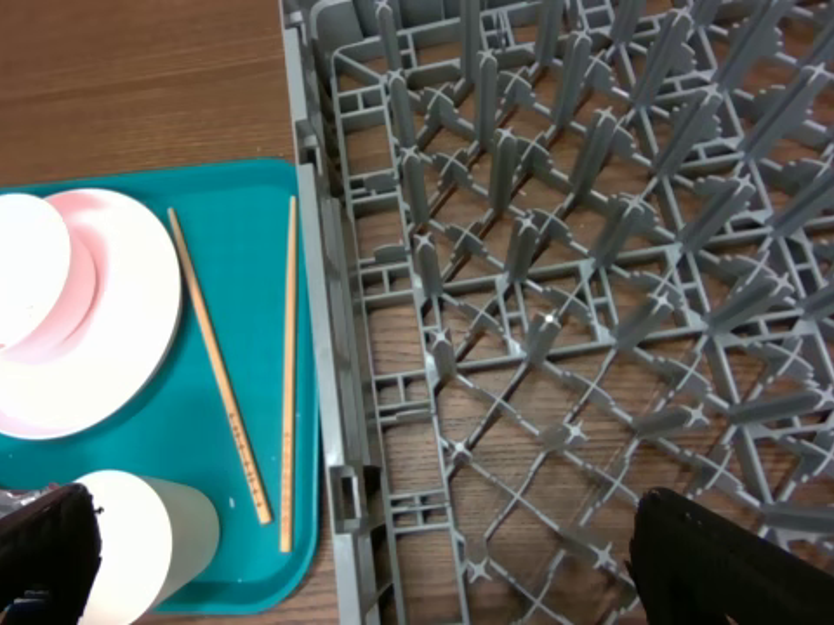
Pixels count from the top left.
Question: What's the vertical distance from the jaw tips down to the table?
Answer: 262mm.

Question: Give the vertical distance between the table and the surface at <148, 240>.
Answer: 16mm.

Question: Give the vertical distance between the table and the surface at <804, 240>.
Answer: 17mm.

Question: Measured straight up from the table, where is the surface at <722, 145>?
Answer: 18mm.

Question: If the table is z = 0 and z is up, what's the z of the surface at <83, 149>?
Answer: 0mm.

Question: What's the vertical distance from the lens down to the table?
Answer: 361mm.

